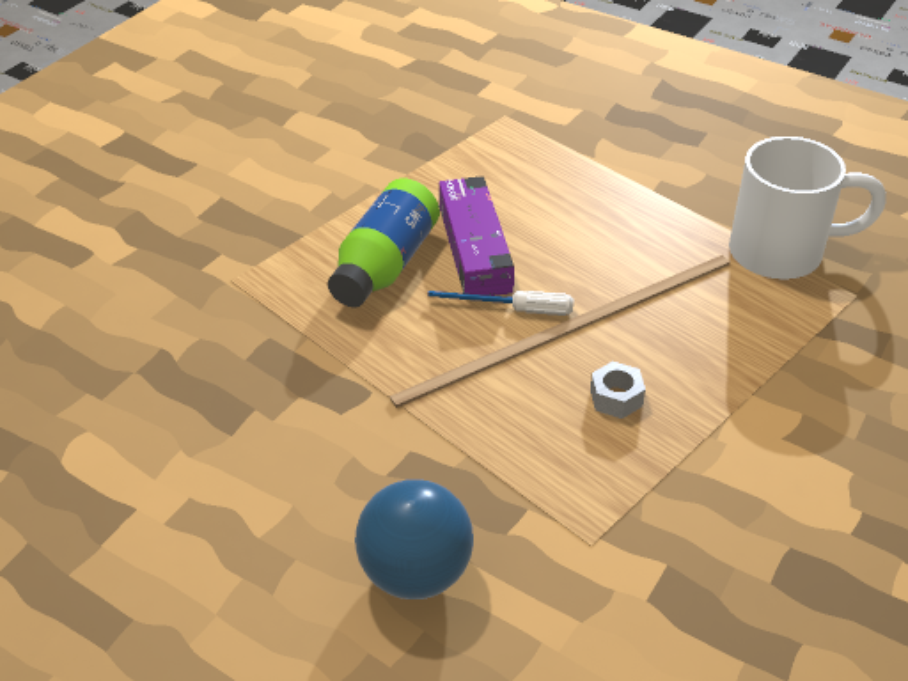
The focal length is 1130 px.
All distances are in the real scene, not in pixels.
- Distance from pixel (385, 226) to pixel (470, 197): 8.7 cm
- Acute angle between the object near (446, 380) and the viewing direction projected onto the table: 61 deg
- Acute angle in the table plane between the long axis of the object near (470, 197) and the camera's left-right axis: 80 deg
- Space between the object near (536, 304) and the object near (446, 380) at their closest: 0.4 cm
